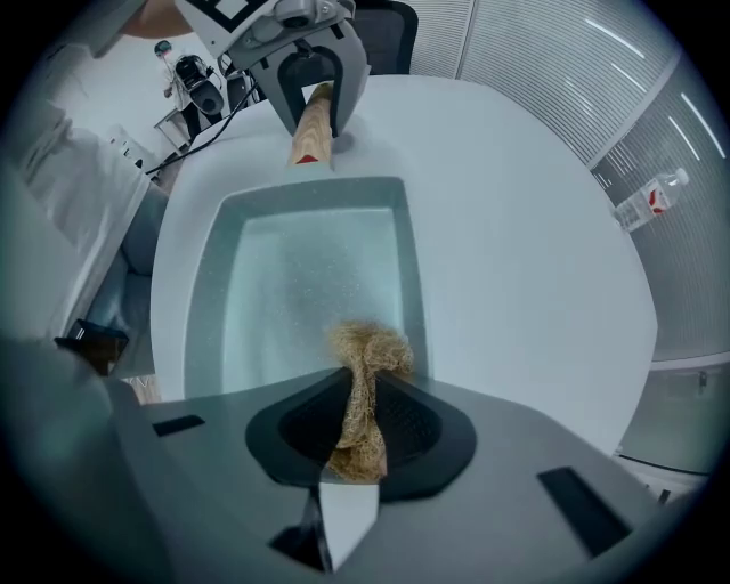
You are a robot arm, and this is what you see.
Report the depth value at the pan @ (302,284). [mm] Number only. 130
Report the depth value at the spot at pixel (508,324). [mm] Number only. 115
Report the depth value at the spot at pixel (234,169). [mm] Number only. 182
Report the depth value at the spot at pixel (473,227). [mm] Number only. 144
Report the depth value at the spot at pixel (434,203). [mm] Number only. 153
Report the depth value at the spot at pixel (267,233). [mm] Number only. 143
